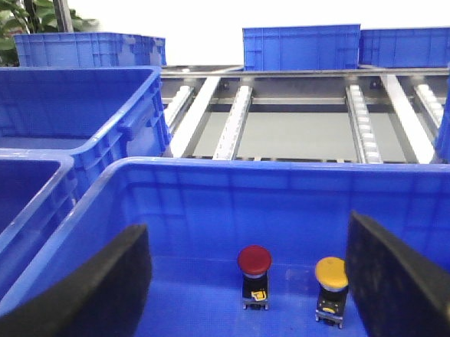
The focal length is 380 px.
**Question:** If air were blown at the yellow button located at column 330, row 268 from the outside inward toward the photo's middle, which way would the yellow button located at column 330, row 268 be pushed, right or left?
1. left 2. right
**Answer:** 1. left

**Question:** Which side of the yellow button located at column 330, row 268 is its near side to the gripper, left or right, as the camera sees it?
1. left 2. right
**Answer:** 1. left

